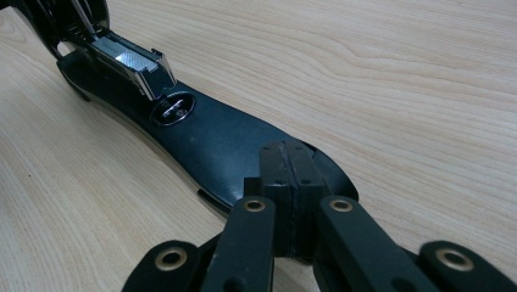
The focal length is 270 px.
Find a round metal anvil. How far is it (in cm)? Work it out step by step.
Location: (172, 108)
Edges: (153, 122), (192, 96)
Span in pixels = sqrt((192 - 153)**2 + (122 - 96)**2) = 47 px
Physical span ~ 2.7 cm
Distance from the camera = focal length * physical span / span in pixels = 270 * 2.7 / 47 = 15.5 cm
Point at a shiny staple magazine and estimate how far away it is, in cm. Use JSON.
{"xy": [131, 65], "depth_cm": 13.6}
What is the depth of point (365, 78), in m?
0.17
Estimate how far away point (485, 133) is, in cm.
13.2
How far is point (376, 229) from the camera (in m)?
0.06
